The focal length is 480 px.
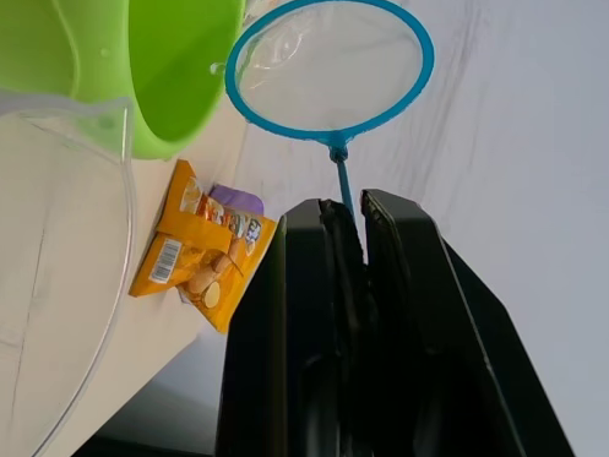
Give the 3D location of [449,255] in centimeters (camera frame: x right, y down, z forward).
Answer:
(2.1, 0.4, 7.0)

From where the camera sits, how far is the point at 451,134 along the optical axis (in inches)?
25.73

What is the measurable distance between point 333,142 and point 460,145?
21.05 inches

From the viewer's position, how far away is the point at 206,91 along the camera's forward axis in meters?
0.229

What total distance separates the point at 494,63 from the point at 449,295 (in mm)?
660

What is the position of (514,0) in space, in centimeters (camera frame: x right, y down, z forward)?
(27.5, -29.9, 62.5)

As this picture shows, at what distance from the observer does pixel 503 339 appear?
6.2 centimetres

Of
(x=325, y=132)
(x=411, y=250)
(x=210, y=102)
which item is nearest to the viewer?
(x=411, y=250)

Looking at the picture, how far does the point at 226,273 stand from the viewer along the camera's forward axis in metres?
0.441

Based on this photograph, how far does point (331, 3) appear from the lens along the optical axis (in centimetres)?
19.2

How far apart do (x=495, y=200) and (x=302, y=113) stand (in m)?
0.549

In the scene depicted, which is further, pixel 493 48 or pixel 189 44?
pixel 493 48

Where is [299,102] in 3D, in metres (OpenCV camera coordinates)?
(-0.002, -0.046, 0.174)

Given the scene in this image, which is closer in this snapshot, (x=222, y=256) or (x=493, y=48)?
(x=222, y=256)

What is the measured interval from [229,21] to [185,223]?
0.201 metres

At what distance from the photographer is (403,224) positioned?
7.4cm

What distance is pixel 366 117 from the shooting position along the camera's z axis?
0.168 m

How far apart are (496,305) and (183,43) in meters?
0.214

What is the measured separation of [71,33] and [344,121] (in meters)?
0.090

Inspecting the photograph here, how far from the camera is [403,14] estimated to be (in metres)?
0.188

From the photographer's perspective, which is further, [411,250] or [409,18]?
[409,18]

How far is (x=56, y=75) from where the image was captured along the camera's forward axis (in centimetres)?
14.7

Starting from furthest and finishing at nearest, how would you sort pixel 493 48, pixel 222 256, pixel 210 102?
1. pixel 493 48
2. pixel 222 256
3. pixel 210 102
